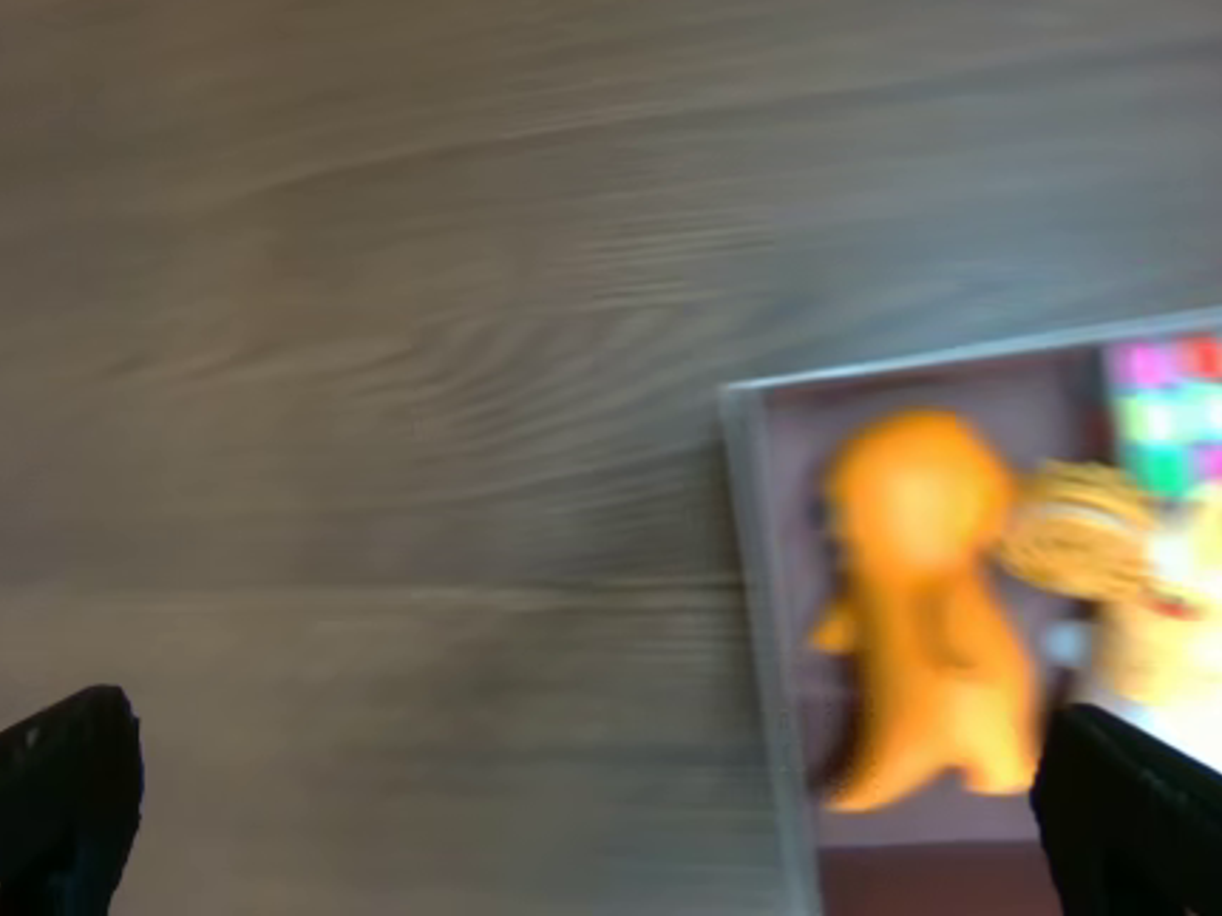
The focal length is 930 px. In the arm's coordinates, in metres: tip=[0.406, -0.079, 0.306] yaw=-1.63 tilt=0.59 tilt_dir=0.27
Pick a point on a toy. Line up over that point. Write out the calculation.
Toy: at (917, 486)
Where the gripper would land: (739, 555)
Gap right in the picture ≈ 0.066 m
Gap up in the picture ≈ 0.030 m
Picture right, in the arm's axes = (cos(yaw), sin(yaw)) = (cos(-1.63), sin(-1.63)) = (-0.059, -0.998)
Picture up, in the arm's axes = (-sin(yaw), cos(yaw)) = (0.998, -0.059)
Move = gap right · picture right + gap up · picture up = 0.066 · (-0.059, -0.998) + 0.030 · (0.998, -0.059) = (0.026, -0.068) m
Target = tip + move = (0.406, -0.079) + (0.026, -0.068) = (0.432, -0.147) m
Distance to move = √(0.026² + (-0.068)²) = 0.073 m
Lined up before the move (within 0.02 m)? 0.073 ≥ 0.02, so no
